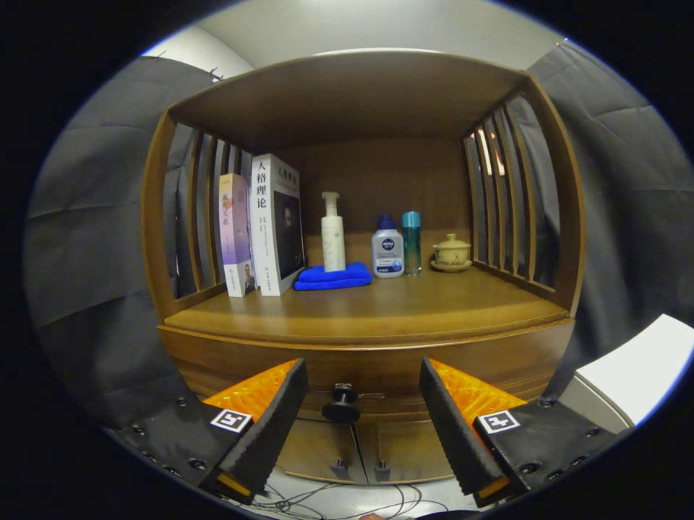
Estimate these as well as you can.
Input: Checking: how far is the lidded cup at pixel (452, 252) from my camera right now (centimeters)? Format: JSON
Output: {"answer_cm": 42.5}
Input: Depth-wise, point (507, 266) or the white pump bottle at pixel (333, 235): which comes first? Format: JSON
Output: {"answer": "point (507, 266)"}
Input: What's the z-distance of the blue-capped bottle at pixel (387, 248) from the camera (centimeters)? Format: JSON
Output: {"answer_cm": 43.6}
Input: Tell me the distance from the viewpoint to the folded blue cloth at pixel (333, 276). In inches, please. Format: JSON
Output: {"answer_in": 15.9}
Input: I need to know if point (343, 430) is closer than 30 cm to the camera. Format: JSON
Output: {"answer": true}
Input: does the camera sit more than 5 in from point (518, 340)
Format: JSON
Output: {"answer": true}
